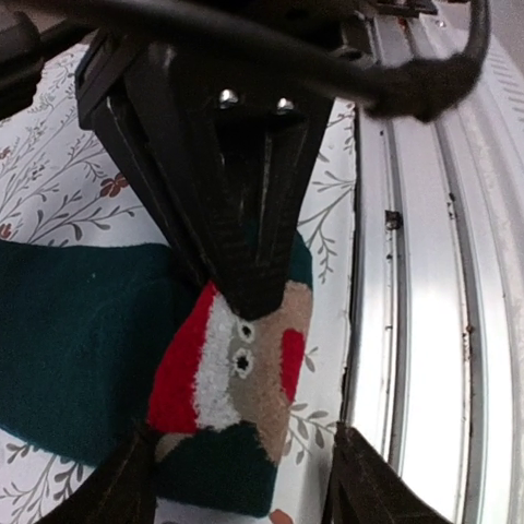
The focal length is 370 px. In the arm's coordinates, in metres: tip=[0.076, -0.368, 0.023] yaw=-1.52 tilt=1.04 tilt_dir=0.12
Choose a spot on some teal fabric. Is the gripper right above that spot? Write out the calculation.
Teal fabric: at (78, 322)
Spot straight below the gripper: (244, 445)
Gap right in the picture ≈ -0.069 m
Gap up in the picture ≈ 0.046 m
Picture right, in the arm's axes = (cos(yaw), sin(yaw)) = (cos(-1.52), sin(-1.52)) = (0.051, -0.999)
Picture up, in the arm's axes = (-sin(yaw), cos(yaw)) = (0.999, 0.051)
Move = gap right × picture right + gap up × picture up = -0.069 × (0.051, -0.999) + 0.046 × (0.999, 0.051) = (0.042, 0.071) m
New position = tip + move = (0.076, -0.368) + (0.042, 0.071) = (0.118, -0.297) m
Length of the move = √(0.042² + 0.071²) = 0.082 m
Lined up (within 0.02 m)? 0.082 ≥ 0.02, so no
